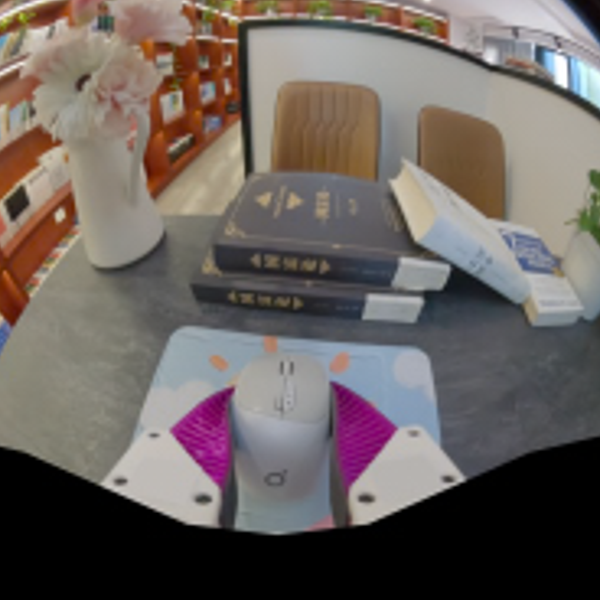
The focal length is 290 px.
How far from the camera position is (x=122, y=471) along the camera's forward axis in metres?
0.067

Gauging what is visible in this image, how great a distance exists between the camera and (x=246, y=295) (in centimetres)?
27.6

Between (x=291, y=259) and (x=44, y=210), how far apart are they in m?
1.459

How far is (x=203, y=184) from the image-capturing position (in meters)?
2.437

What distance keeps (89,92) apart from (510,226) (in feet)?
1.974

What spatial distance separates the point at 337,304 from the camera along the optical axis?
0.898ft

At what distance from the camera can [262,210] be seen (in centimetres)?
29.4

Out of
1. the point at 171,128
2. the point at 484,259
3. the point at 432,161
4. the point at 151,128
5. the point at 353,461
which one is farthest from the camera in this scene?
the point at 171,128

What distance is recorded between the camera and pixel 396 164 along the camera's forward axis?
3.785ft

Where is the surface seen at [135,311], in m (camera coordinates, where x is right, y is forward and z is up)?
(-0.181, 0.279, -0.016)

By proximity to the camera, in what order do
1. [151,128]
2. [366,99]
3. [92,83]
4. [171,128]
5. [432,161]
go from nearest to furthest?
[92,83], [432,161], [366,99], [151,128], [171,128]

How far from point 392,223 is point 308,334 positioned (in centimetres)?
14.9

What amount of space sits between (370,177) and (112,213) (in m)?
0.957

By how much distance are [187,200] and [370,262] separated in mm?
2368

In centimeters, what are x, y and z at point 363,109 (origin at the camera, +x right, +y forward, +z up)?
(25.4, 87.4, 70.2)

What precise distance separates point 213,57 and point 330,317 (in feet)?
12.876

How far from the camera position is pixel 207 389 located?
228 millimetres

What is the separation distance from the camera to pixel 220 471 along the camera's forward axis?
79 millimetres

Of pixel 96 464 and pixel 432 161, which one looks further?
pixel 432 161

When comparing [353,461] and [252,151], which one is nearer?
[353,461]

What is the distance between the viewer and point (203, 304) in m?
0.291

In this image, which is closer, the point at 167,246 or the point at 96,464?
the point at 96,464

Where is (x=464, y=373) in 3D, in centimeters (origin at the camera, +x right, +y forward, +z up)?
(16.5, 24.4, -7.6)
